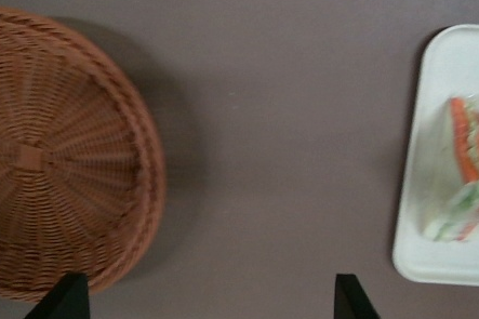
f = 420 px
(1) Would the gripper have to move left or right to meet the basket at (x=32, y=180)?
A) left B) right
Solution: A)
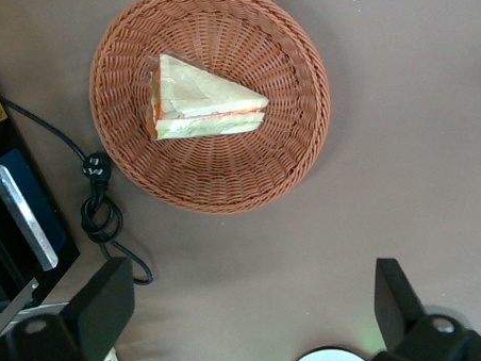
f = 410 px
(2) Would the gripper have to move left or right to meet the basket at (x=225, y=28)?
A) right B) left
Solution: B)
